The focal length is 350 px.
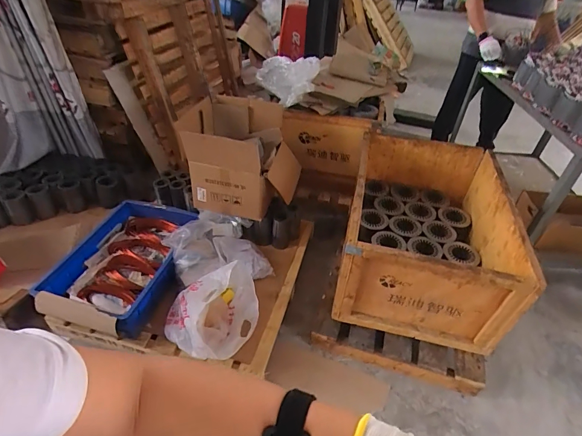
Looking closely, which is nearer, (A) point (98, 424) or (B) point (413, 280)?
(A) point (98, 424)

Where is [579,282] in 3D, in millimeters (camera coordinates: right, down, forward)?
(1638, 365, 2010)

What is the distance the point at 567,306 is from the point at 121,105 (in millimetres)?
2706

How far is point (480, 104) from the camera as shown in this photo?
8.269 feet

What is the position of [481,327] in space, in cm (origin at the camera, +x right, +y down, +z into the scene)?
(69.5, 40.0, 129.3)

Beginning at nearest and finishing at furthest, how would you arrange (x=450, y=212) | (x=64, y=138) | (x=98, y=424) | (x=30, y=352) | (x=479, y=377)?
(x=30, y=352) < (x=98, y=424) < (x=479, y=377) < (x=450, y=212) < (x=64, y=138)

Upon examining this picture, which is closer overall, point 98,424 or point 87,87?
point 98,424

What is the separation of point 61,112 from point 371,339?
79.51 inches

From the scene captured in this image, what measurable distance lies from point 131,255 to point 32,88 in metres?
1.17

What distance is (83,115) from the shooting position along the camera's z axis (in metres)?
1.99

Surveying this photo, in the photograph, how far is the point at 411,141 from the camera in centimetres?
177.2

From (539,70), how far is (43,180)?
2663 millimetres

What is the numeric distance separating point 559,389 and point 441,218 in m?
0.87

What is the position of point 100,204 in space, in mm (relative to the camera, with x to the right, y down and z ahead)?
(-1110, -78, 2061)

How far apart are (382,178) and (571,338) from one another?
47.39 inches

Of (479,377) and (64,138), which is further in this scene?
(64,138)

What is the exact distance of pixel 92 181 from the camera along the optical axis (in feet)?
6.63

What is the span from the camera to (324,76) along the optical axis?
214.8 cm

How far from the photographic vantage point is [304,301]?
5.672ft

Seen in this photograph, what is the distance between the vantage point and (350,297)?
52.61 inches

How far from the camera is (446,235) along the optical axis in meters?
1.68

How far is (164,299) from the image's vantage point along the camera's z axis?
5.448ft

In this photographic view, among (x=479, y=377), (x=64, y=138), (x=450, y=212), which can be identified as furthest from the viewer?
(x=64, y=138)
